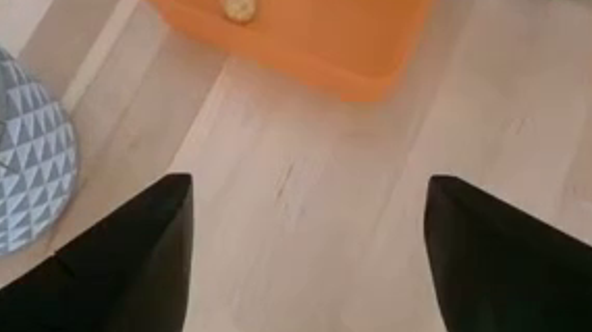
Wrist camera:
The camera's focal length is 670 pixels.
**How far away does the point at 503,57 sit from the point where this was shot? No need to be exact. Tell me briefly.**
Roughly 47 cm.

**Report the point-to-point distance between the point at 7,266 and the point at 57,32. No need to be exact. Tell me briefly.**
Somewhere around 17 cm.

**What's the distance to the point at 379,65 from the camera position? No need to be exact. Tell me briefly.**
About 47 cm.

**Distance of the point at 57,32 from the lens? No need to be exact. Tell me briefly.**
Around 48 cm.

